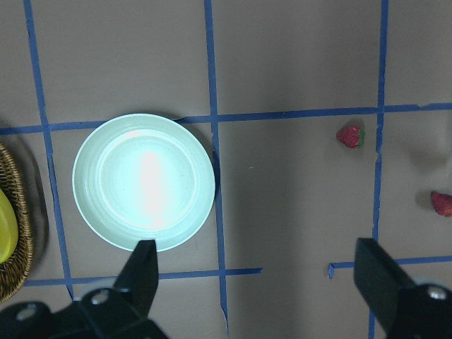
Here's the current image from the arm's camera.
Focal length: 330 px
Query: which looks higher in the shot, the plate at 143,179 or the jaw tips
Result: The plate at 143,179 is higher in the shot.
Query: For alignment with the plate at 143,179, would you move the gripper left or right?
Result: It's left for the plate at 143,179.
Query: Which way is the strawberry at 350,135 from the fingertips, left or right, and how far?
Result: It comes to 14.4 cm to the right.
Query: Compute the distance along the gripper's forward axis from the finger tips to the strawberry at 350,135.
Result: Approx. 30.7 cm.
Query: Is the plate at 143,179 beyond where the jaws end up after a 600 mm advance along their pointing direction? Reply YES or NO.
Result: NO
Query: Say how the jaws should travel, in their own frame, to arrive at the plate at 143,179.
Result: It's 14.6 cm to the left, 4.4 cm down and 31.2 cm forward in the gripper's frame.
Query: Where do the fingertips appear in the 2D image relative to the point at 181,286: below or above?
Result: In the 2D image, the fingertips are above the point at 181,286.
